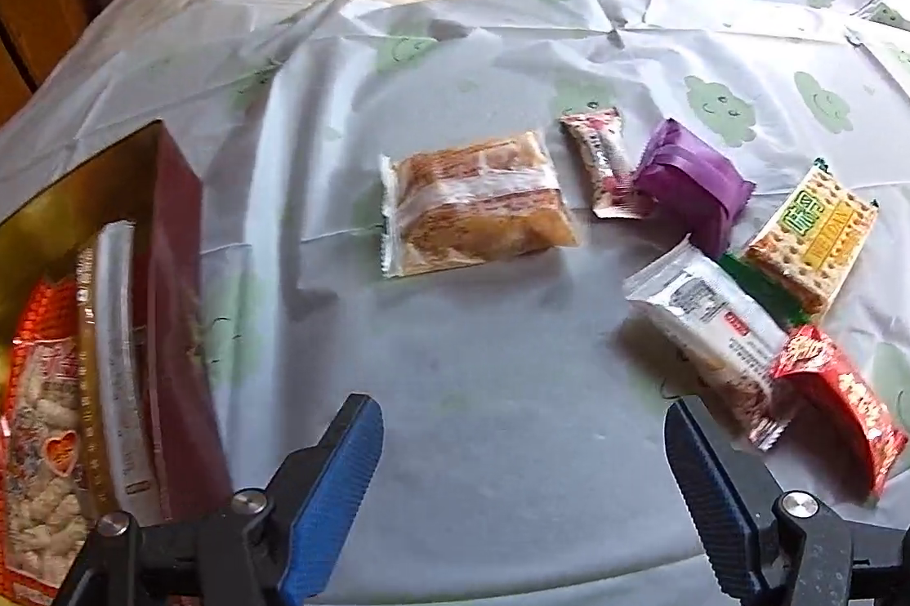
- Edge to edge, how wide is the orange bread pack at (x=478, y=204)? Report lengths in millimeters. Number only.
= 80
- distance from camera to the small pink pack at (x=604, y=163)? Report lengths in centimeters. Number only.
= 24.7
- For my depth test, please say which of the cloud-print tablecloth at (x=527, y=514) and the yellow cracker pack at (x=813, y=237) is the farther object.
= yellow cracker pack
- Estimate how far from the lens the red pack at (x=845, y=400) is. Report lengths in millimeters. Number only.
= 166
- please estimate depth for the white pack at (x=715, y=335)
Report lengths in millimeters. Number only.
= 192
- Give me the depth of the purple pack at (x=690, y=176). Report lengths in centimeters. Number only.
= 22.2
